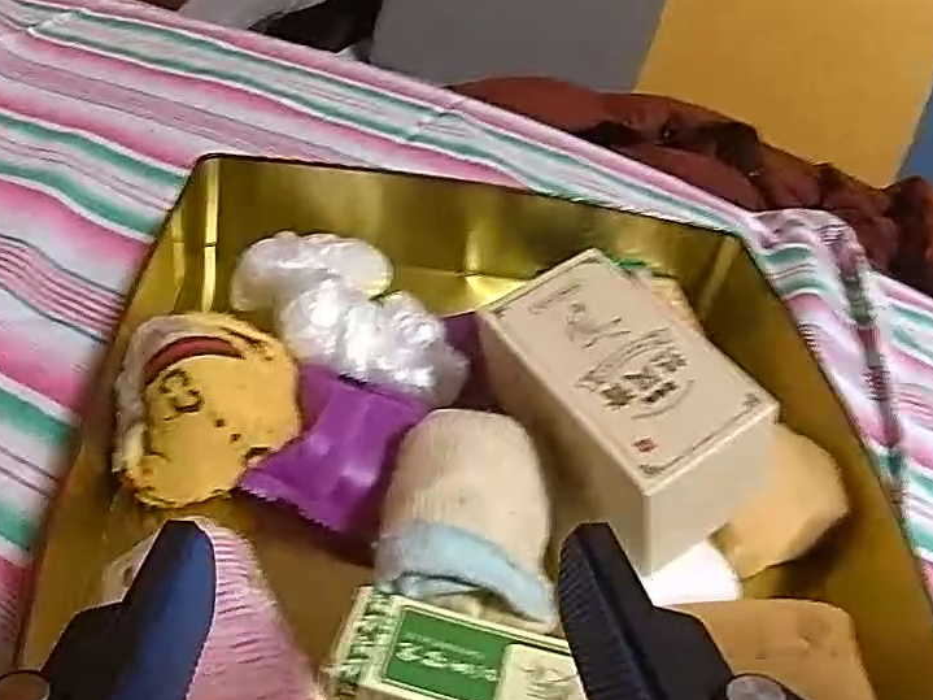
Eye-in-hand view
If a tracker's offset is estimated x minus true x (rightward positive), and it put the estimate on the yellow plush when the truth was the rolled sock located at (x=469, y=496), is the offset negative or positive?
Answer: negative
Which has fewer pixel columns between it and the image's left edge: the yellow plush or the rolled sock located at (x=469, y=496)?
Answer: the yellow plush
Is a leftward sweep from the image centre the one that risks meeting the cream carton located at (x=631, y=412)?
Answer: no
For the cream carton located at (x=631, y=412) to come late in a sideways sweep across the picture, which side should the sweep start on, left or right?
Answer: left
